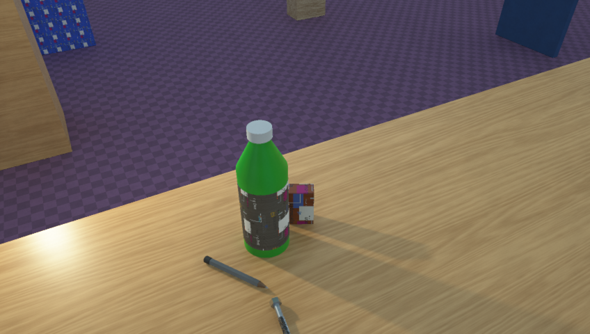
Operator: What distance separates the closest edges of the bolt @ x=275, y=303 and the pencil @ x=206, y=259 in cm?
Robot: 2.0 cm
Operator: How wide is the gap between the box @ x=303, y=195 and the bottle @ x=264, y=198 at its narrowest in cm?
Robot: 1.2 cm
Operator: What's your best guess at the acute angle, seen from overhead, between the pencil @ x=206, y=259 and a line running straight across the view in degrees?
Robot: 29°
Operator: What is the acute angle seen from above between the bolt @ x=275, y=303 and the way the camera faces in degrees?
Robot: 19°
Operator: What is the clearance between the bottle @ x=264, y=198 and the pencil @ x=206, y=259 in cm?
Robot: 3.5 cm
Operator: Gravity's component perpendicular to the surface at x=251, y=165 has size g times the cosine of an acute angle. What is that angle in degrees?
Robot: 63°
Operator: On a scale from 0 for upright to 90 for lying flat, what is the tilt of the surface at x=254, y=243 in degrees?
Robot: 0°
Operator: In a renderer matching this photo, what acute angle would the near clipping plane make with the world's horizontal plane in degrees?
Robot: 52°
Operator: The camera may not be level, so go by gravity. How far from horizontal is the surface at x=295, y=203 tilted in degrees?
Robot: 90°
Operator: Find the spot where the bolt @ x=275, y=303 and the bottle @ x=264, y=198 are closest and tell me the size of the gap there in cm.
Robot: 7.2 cm
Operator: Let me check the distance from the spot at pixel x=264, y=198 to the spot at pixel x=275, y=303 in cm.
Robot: 12.7 cm
